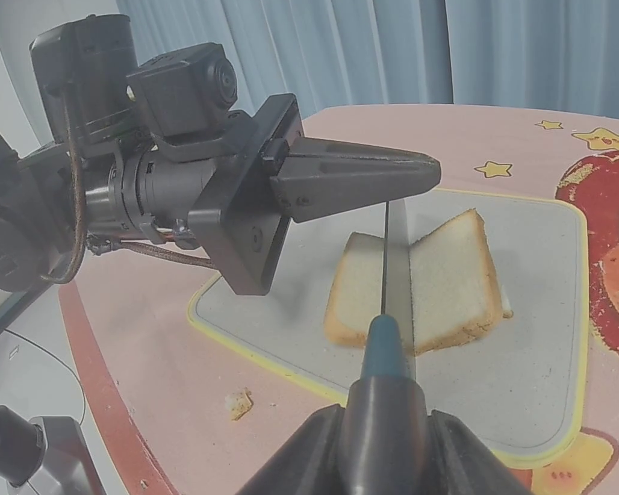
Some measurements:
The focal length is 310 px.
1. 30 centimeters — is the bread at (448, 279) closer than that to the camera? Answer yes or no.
Yes.
